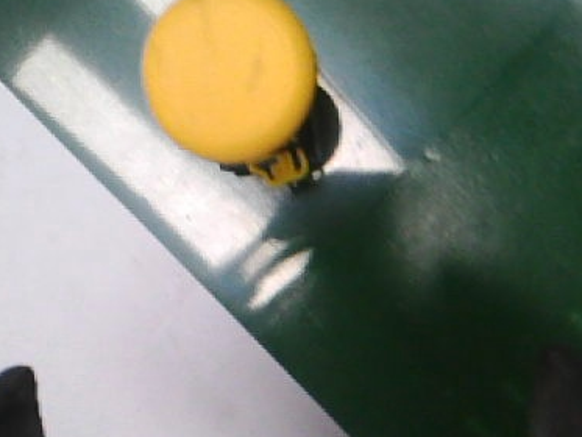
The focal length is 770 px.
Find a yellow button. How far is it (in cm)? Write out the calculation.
Location: (230, 53)
Opposite edges: (155, 112), (307, 36)
Size in pixels = √((307 - 155)² + (112 - 36)²) = 170 px
Actual size ≈ 3.3 cm
Distance = focal length · actual size / size in pixels = 770 · 3.3 / 170 = 14.9 cm
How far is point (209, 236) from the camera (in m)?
0.24
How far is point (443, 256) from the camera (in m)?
0.23
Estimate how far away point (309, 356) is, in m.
0.24
